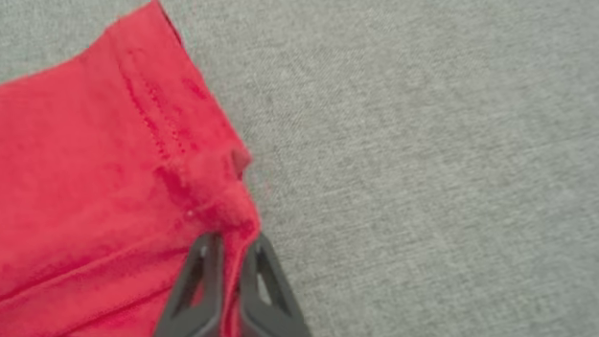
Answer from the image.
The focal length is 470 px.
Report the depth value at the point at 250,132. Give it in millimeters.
It's 147 mm away.
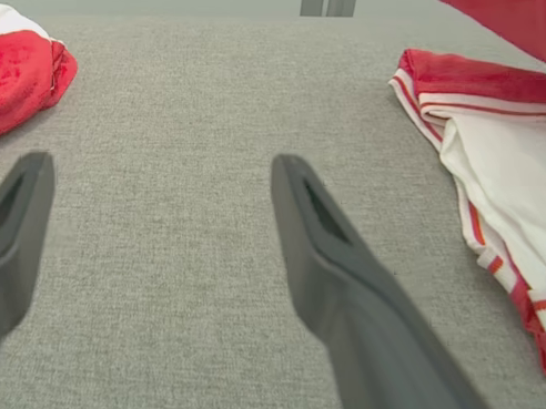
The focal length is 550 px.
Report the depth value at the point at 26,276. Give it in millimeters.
It's 83 mm away.
